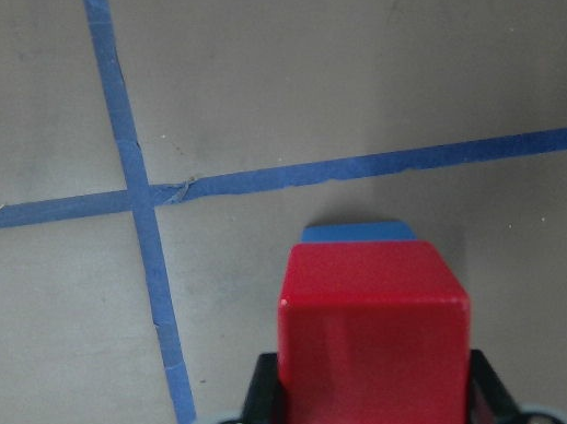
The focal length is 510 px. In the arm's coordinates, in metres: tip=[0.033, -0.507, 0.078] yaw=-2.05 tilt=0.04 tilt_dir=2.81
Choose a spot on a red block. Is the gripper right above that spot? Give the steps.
Red block: at (374, 315)
Spot straight below the gripper: (370, 382)
Gap right in the image ≈ -0.001 m
Gap up in the image ≈ 0.032 m
Image right, in the arm's axes = (cos(yaw), sin(yaw)) = (cos(-2.05), sin(-2.05)) = (-0.461, -0.887)
Image up, in the arm's axes = (-sin(yaw), cos(yaw)) = (0.887, -0.461)
Move = gap right * image right + gap up * image up = -0.001 * (-0.461, -0.887) + 0.032 * (0.887, -0.461) = (0.029, -0.014) m
Goal = tip + move = (0.033, -0.507) + (0.029, -0.014) = (0.062, -0.521) m
Length of the move = sqrt(0.029^2 + (-0.014)^2) = 0.032 m
Lined up (within 0.02 m)? 0.032 >= 0.02, so no
